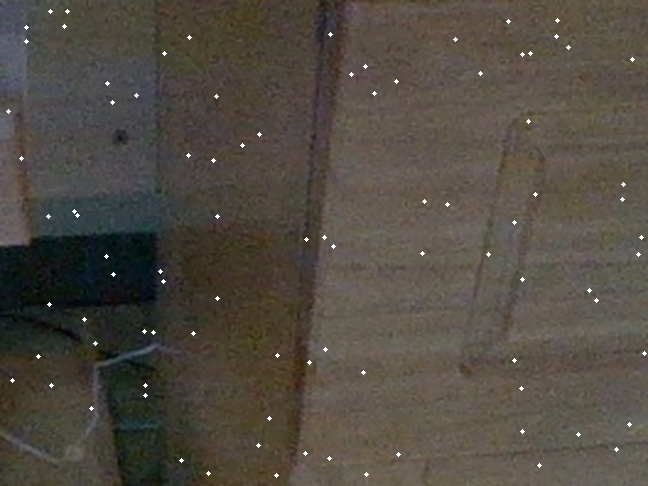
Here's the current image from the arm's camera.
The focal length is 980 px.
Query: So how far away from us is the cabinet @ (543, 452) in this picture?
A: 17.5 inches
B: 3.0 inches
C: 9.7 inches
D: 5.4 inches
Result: A: 17.5 inches
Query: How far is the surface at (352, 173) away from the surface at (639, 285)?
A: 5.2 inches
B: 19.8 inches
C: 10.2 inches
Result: A: 5.2 inches
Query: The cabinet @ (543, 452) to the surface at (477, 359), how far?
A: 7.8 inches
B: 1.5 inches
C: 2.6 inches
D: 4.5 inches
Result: C: 2.6 inches
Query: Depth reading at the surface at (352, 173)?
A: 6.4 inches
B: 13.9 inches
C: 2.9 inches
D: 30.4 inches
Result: B: 13.9 inches
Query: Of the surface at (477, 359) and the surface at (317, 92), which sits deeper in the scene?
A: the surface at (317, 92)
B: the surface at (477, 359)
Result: B: the surface at (477, 359)
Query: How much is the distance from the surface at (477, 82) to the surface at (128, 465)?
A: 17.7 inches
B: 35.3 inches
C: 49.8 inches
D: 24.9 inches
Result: B: 35.3 inches
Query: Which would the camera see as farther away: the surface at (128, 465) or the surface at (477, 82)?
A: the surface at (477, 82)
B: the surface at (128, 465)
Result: B: the surface at (128, 465)
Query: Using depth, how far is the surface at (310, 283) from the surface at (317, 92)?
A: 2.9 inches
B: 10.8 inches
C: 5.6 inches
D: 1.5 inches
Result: A: 2.9 inches
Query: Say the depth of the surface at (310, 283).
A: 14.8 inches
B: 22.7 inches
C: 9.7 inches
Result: A: 14.8 inches
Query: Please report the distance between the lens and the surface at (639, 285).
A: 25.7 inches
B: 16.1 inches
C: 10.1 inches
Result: B: 16.1 inches
